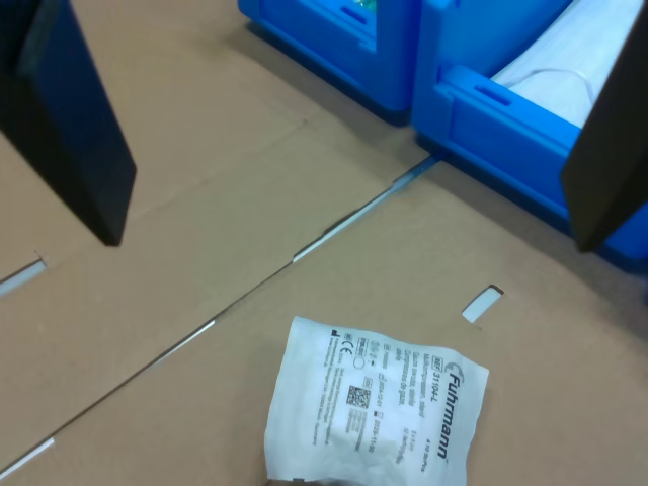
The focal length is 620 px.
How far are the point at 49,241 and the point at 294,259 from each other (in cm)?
12.5

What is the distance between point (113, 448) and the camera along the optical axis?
25.6 cm

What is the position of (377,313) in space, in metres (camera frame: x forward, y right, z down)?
(0.306, 0.025, 0.035)

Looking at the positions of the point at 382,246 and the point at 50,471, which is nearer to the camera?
the point at 50,471

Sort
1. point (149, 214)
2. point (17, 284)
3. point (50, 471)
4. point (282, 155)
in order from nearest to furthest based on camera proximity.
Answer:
point (50, 471) → point (17, 284) → point (149, 214) → point (282, 155)

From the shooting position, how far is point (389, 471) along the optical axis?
225 mm

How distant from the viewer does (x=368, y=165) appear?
0.373 meters

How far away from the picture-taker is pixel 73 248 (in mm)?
319

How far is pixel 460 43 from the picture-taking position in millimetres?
331

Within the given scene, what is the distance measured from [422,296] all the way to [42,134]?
0.246 meters

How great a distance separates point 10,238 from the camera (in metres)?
0.321

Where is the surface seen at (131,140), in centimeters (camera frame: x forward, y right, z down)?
(37.3, -11.6, -6.0)

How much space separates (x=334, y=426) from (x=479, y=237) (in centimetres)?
15.5

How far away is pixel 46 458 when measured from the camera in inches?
9.91

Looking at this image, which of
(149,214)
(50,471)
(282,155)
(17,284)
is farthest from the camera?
(282,155)

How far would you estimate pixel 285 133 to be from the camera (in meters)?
0.387

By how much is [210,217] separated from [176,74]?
13.0 cm

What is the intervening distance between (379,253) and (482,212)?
69mm

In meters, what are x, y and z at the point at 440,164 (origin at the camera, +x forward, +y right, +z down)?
(0.377, 0.069, -0.047)

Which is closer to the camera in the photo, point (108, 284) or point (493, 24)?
point (108, 284)

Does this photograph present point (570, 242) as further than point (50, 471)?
Yes

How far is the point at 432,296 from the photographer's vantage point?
1.033 ft

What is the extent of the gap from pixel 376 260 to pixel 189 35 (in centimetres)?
23.1
